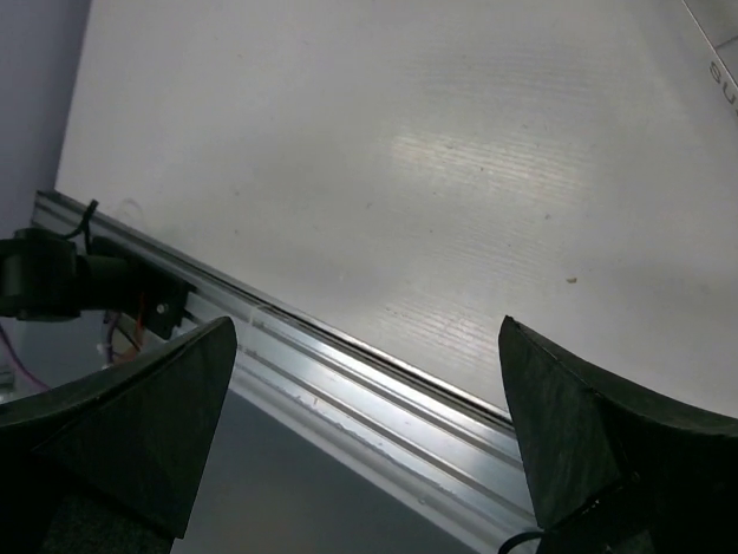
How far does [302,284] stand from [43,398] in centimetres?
34.3

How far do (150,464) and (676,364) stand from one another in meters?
0.286

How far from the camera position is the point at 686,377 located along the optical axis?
10.50 inches

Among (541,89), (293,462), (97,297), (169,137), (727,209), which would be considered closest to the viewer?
(727,209)

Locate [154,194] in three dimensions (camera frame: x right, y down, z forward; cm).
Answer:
(-25.7, -9.9, 55.8)

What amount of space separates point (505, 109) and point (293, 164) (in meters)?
0.202

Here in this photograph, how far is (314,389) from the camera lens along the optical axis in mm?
414

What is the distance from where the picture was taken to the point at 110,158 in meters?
0.615

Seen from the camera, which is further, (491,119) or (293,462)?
(293,462)

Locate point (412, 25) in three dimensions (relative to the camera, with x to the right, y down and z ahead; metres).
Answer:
(0.036, -0.205, 0.374)

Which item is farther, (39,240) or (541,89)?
(39,240)

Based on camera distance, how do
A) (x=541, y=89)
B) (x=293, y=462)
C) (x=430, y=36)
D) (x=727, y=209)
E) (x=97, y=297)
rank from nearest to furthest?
(x=727, y=209), (x=541, y=89), (x=430, y=36), (x=293, y=462), (x=97, y=297)

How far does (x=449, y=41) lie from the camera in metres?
0.356

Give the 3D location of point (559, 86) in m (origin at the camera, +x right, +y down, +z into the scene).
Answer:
(0.130, -0.130, 0.310)

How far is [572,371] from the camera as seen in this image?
0.097 metres

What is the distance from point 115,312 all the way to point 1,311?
0.486 feet

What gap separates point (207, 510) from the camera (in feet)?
1.580

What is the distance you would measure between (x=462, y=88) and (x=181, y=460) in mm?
323

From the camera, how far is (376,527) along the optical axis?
37.4cm

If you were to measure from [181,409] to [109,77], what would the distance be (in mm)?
667

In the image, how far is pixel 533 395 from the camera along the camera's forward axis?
11.4cm

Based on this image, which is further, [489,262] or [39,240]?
[39,240]

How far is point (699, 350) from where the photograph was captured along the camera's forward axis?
10.37 inches
